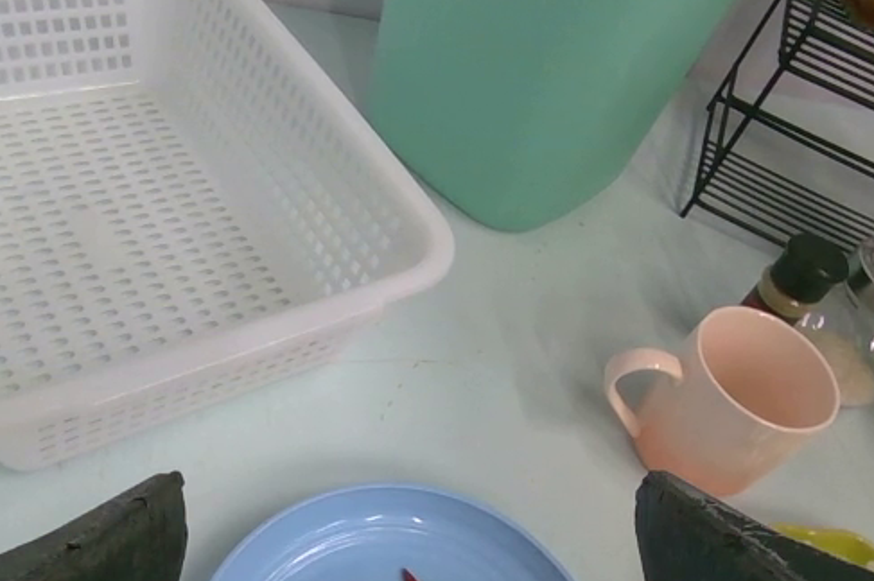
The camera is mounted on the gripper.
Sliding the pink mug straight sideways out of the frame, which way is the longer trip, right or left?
left
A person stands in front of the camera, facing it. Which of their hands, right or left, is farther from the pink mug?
right
